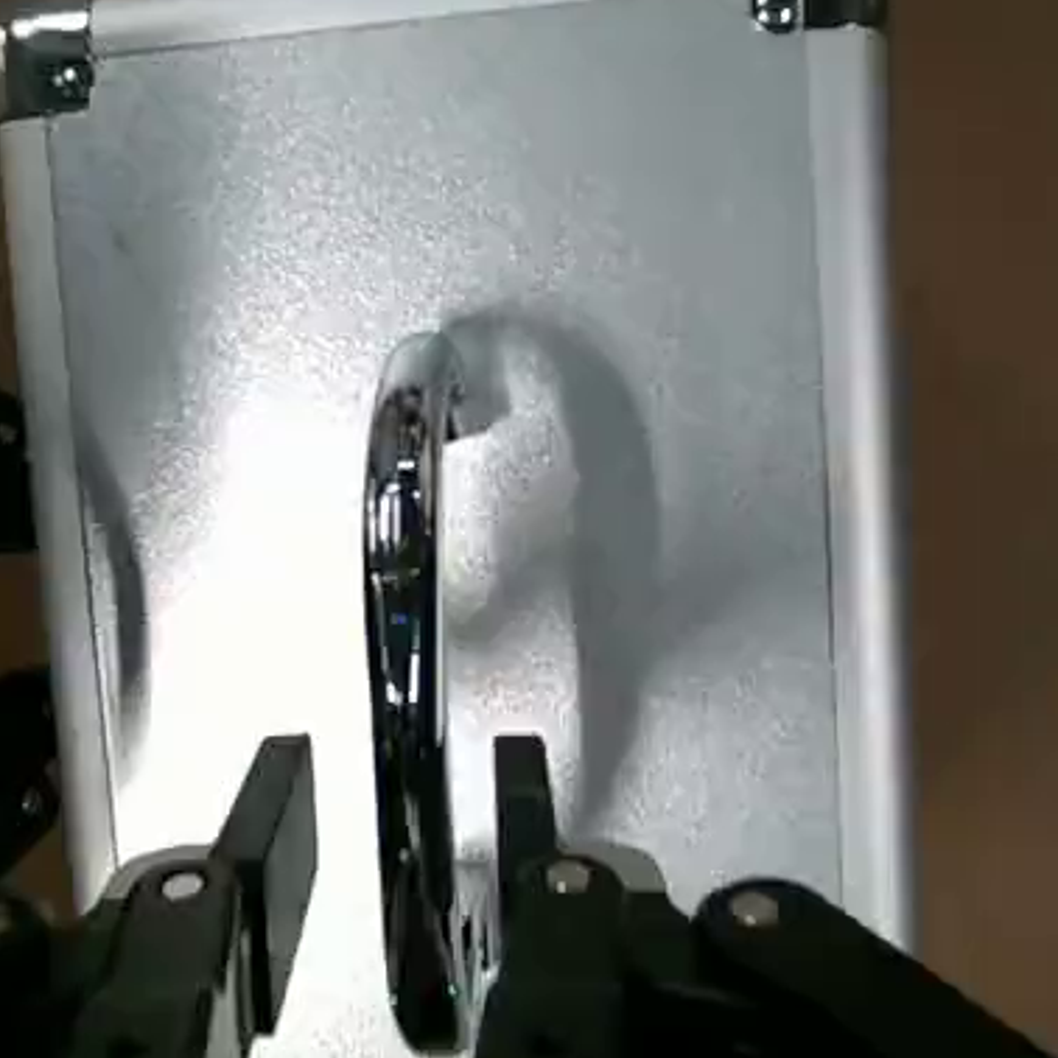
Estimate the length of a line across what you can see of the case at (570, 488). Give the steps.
Physical span ≈ 14.8 cm
Endpoints: (42, 542), (891, 456)
Span in the image = √((891 − 42)² + (542 − 456)²) = 853 px
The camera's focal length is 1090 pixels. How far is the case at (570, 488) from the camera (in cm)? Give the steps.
Distance from the camera = focal length × physical span ÷ span in the image = 1090 × 14.8 ÷ 853 = 18.9 cm
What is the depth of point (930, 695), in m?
0.329
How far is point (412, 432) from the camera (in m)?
0.151
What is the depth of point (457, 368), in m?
0.178
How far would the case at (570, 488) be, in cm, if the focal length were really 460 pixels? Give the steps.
Distance from the camera = focal length × physical span ÷ span in the image = 460 × 14.8 ÷ 853 = 8.0 cm
